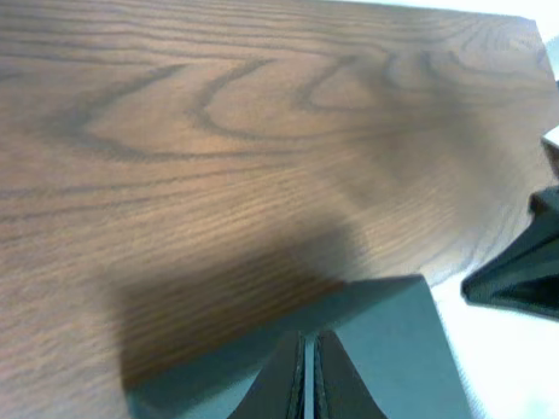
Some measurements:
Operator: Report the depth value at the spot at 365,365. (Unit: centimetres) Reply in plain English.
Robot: The spot at 365,365 appears at a camera distance of 24.4 centimetres.
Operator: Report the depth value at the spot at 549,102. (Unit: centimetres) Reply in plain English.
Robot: The spot at 549,102 appears at a camera distance of 70.9 centimetres.
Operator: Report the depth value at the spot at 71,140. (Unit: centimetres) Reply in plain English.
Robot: The spot at 71,140 appears at a camera distance of 25.7 centimetres.
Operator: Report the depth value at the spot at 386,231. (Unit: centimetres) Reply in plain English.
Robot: The spot at 386,231 appears at a camera distance of 39.8 centimetres.
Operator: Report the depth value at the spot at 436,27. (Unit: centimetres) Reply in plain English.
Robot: The spot at 436,27 appears at a camera distance of 52.8 centimetres.
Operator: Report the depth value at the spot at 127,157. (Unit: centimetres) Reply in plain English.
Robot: The spot at 127,157 appears at a camera distance of 27.3 centimetres.
